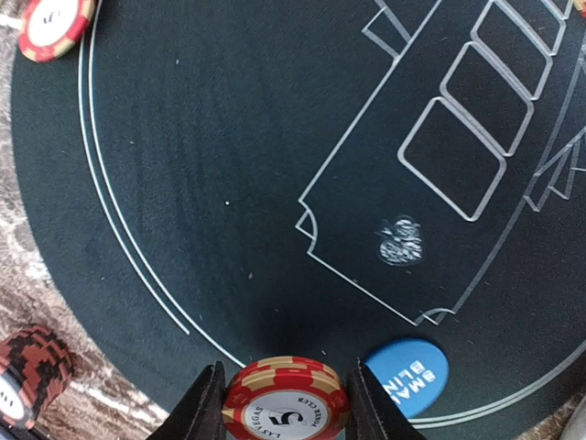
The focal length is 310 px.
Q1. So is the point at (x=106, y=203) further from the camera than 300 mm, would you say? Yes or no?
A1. No

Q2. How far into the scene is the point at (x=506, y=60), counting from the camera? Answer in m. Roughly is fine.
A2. Approximately 0.11 m

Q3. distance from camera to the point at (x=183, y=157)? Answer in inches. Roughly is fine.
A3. Approximately 4 in

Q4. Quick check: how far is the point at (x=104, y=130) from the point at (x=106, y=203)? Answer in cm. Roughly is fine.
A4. Approximately 3 cm

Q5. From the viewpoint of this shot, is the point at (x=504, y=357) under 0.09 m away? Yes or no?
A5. No

